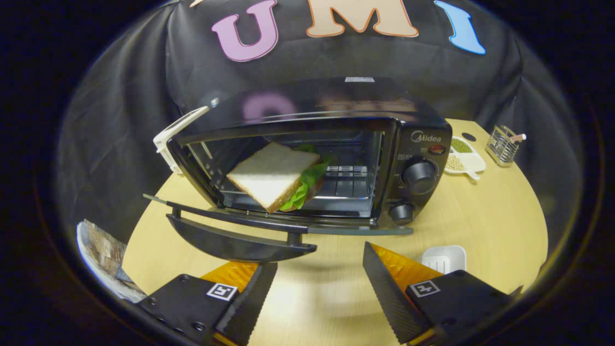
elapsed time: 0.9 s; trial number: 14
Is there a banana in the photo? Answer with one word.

No

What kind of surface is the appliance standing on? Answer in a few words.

A light wood-coloured table

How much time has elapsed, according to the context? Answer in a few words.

0.9 s

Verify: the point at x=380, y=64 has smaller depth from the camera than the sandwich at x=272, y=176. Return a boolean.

False

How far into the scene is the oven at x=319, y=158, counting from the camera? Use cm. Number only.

24.2

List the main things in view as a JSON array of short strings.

["toaster oven", "sandwich", "table", "gripper jaws", "colourful letters", "dark cloth backdrop", "wire mesh holder", "small white dish"]

